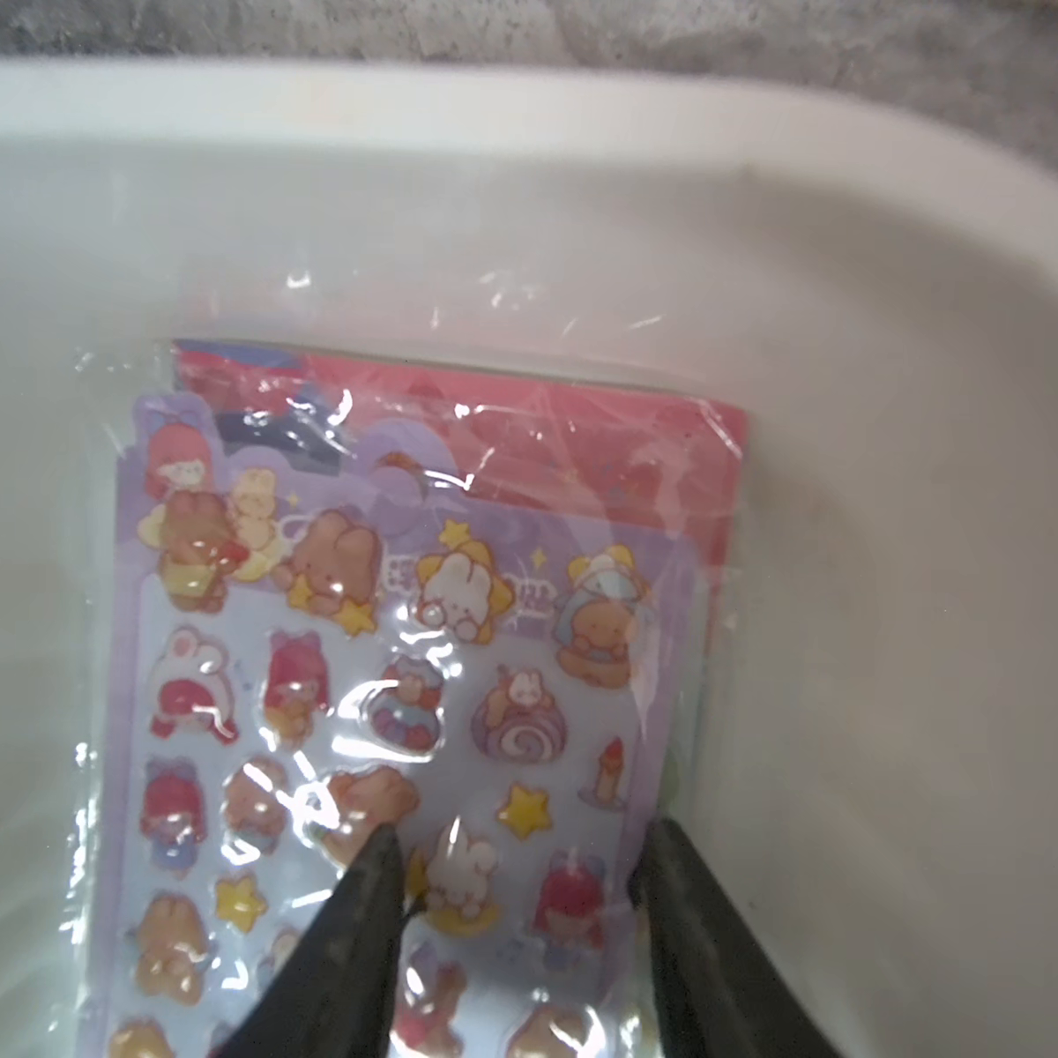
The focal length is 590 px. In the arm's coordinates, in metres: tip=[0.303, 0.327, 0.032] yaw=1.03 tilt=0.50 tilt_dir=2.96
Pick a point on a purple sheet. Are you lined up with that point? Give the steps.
Purple sheet: pixel (397, 642)
Where the gripper would land: (537, 849)
Gap right in the picture ~ -0.023 m
Gap up in the picture ~ 0.032 m
Picture right, in the arm's axes = (cos(yaw), sin(yaw)) = (cos(1.03), sin(1.03)) = (0.515, 0.857)
Picture up, in the arm's axes = (-sin(yaw), cos(yaw)) = (-0.857, 0.515)
Move = gap right * picture right + gap up * picture up = -0.023 * (0.515, 0.857) + 0.032 * (-0.857, 0.515) = (-0.039, -0.003) m
New position = tip + move = (0.303, 0.327) + (-0.039, -0.003) = (0.264, 0.324) m
Distance to move = sqrt((-0.039)**2 + (-0.003)**2) = 0.039 m
Lined up (within 0.02 m)? 0.039 >= 0.02, so no
